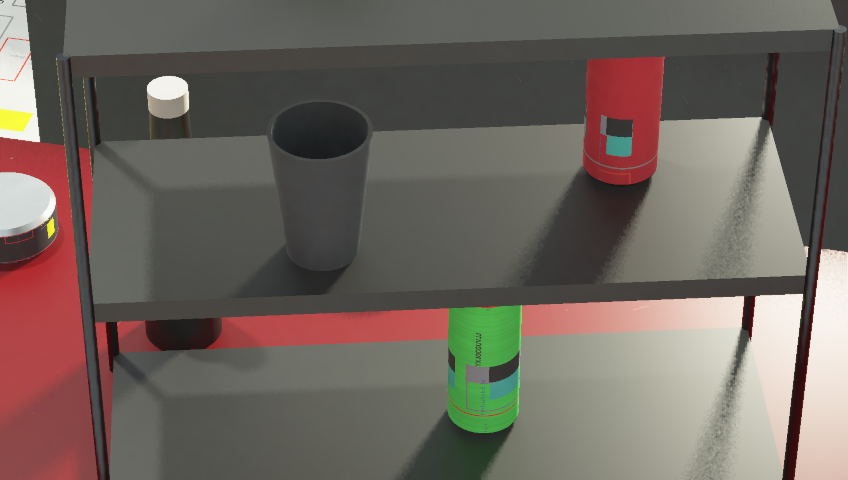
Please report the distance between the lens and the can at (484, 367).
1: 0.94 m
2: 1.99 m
2
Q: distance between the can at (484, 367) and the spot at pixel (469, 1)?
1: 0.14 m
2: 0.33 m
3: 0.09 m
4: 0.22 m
2
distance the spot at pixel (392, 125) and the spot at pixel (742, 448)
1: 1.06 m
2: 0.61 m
2
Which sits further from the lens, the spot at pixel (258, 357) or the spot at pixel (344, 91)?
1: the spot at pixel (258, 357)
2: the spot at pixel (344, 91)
2
